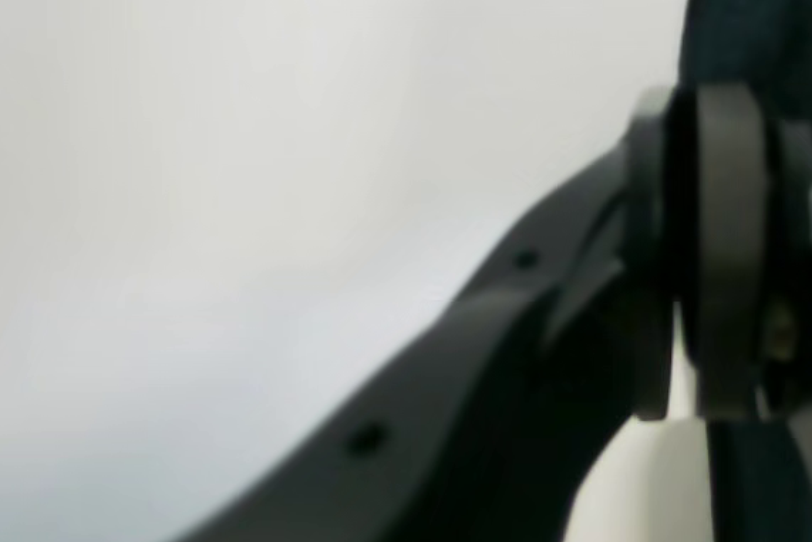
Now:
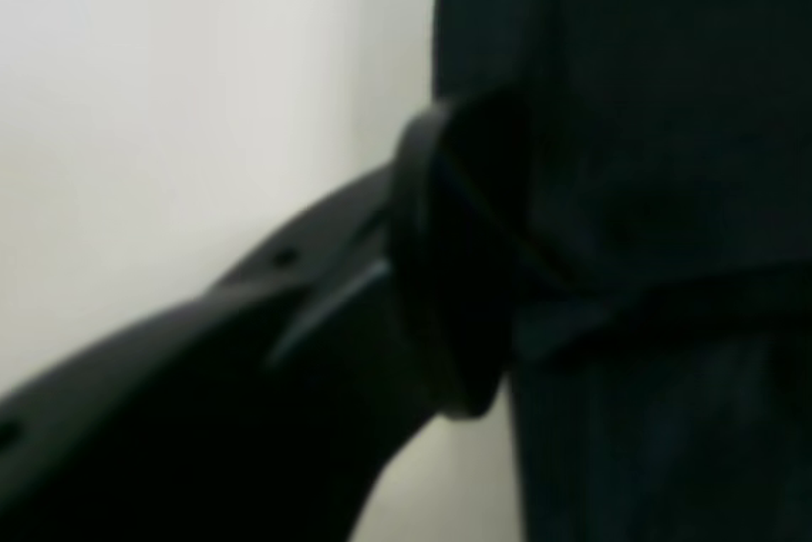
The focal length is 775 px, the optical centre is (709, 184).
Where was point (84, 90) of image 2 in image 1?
[310, 150]
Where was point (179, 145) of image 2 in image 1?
[395, 206]
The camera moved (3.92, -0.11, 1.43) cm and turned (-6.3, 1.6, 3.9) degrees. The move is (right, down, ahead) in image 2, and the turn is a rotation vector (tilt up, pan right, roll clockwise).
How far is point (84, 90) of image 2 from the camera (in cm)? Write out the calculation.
In image 1: (310, 150)
Lens distortion: small
Without the rotation = (310, 150) rotated by (6.3, -1.6, -3.9) degrees = (274, 92)
Shift in x = 274 - 84 = 190 px
Pixels from centre = 274 - 709 = -435 px
Depth = (focal length × move right - pixels from centre × move ahead) / shift = (775 × 3.92 - (-435) × 1.43) / 190 = (3038 - (-622.05)) / 190 = 3660.05 / 190 = 19.3 cm
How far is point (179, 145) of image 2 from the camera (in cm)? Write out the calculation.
In image 1: (395, 206)
Lens distortion: small
Without the rotation = (395, 206) rotated by (6.3, -1.6, -3.9) degrees = (368, 143)
Shift in x = 368 - 179 = 189 px
Pixels from centre = 368 - 709 = -341 px
Depth = (focal length × move right - pixels from centre × move ahead) / shift = (775 × 3.92 - (-341) × 1.43) / 189 = (3038 - (-487.63)) / 189 = 3525.63 / 189 = 18.7 cm
